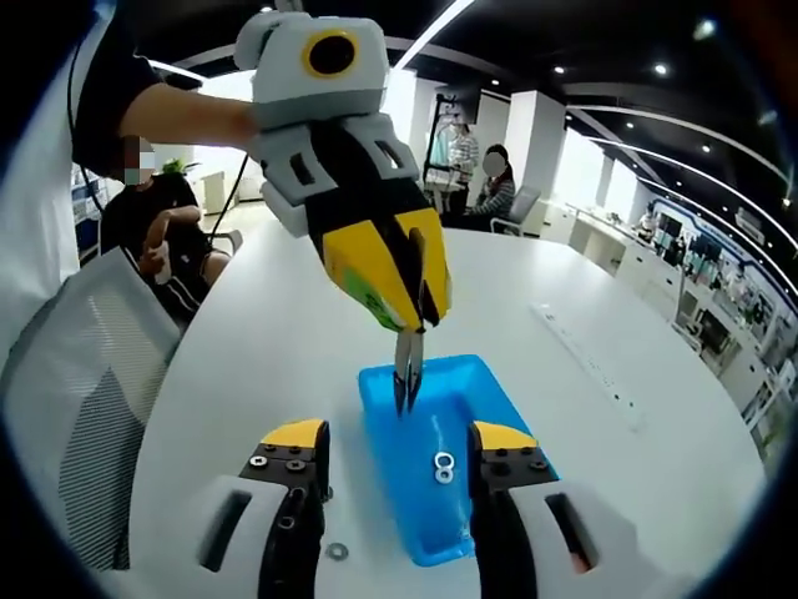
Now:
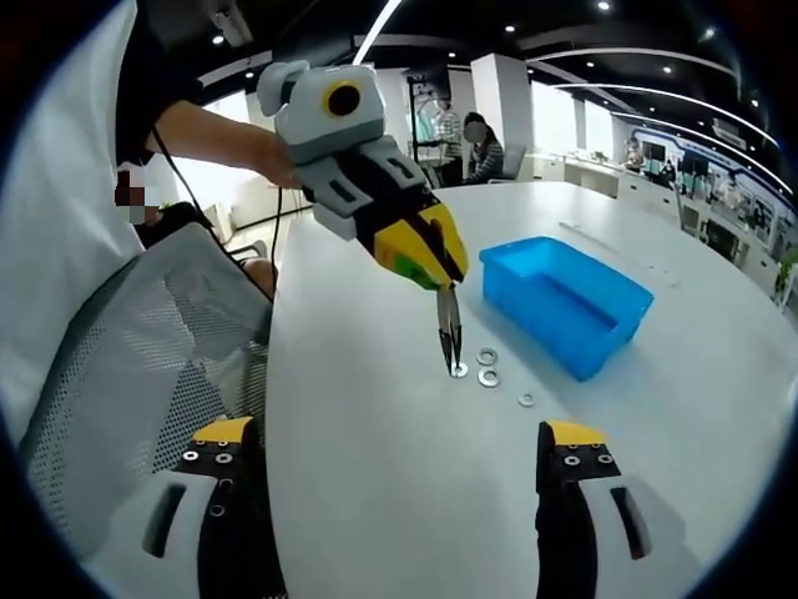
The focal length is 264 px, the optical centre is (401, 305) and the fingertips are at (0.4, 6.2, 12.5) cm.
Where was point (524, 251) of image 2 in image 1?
[444, 372]
